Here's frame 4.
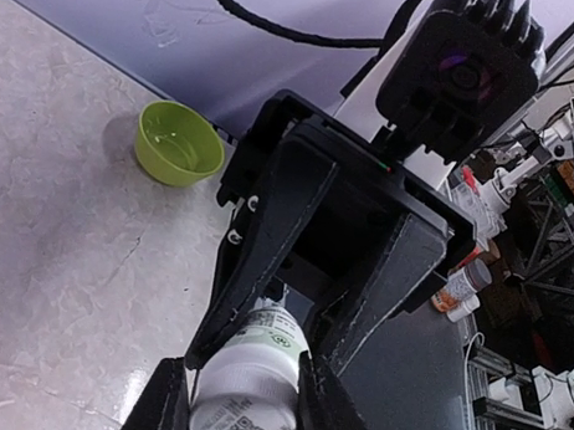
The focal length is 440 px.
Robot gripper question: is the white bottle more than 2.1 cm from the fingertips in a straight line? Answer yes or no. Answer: No.
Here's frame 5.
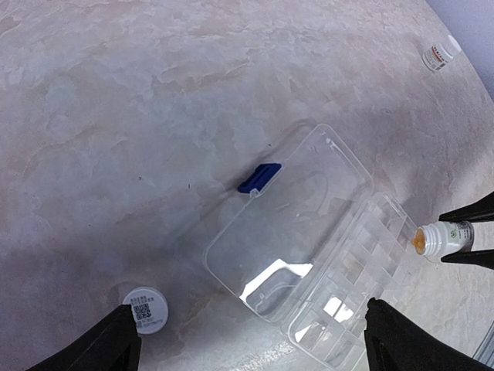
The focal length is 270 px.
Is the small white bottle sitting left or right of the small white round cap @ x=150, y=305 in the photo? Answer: Right.
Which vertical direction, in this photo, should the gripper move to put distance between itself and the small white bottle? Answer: Down.
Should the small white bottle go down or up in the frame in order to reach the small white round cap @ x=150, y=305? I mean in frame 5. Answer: Down.
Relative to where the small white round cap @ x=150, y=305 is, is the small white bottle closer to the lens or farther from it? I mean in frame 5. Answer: Farther.
